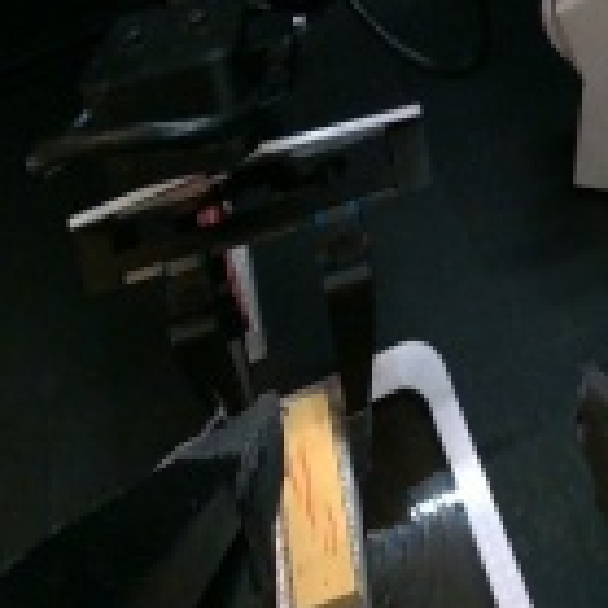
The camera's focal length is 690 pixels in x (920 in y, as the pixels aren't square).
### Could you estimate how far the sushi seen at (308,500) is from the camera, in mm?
It's roughly 319 mm from the lens.

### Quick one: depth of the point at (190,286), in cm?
About 31.7 cm from the camera.

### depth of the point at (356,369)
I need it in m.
The depth is 0.335 m.

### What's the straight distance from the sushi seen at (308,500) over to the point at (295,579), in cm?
Looks like 2.8 cm.

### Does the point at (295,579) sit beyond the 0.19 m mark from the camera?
yes

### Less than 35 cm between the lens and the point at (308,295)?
no

